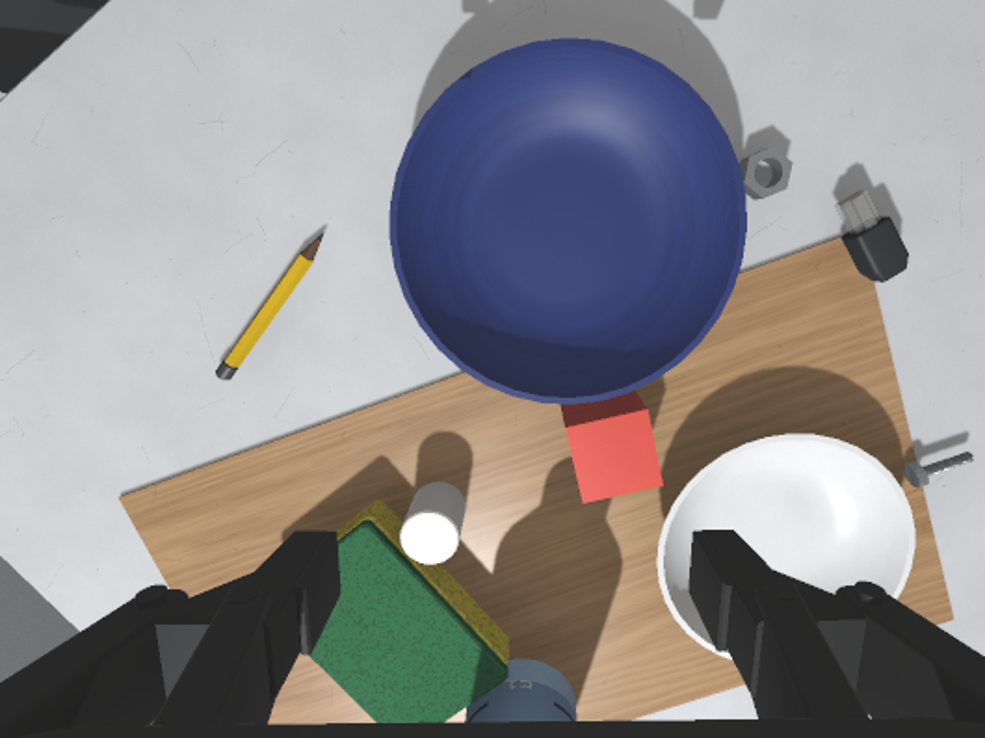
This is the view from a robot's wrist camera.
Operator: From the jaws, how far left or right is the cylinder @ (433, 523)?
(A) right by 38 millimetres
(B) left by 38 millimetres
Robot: B
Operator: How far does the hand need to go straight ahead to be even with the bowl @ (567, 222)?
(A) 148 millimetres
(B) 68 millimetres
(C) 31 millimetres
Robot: A
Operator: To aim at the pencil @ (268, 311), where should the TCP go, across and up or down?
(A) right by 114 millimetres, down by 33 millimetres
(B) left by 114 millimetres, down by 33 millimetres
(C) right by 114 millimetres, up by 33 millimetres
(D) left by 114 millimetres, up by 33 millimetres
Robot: D
